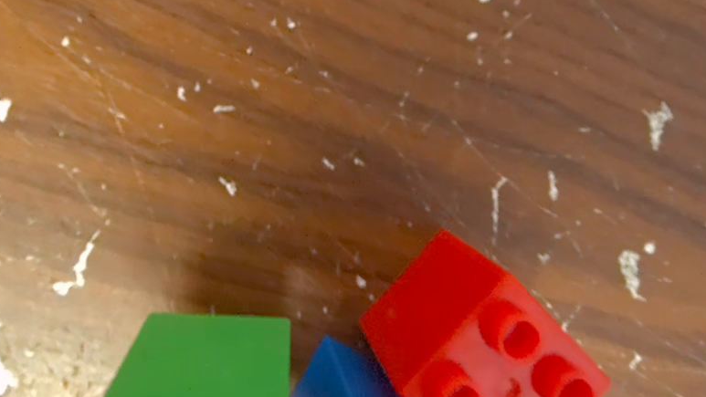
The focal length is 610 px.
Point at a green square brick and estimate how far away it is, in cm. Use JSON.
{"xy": [207, 366], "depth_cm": 11.5}
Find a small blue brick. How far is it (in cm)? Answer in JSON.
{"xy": [347, 396], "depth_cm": 12.7}
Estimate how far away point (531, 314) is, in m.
0.120
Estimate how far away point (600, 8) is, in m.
0.156
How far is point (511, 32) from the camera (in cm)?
15.4
